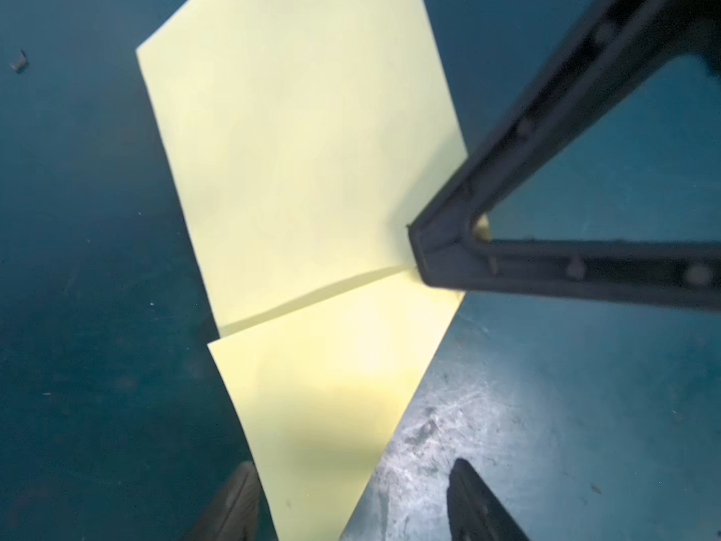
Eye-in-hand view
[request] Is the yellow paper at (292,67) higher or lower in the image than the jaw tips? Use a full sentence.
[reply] The yellow paper at (292,67) is higher in the image.
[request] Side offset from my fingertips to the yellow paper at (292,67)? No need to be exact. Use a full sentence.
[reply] The side offset from the fingertips to the yellow paper at (292,67) works out to 0.02 m left.
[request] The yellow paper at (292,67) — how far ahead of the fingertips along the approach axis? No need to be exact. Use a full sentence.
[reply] The remaining forward travel before the fingers are even with the yellow paper at (292,67) is 0.09 m.
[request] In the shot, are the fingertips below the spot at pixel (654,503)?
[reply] No.
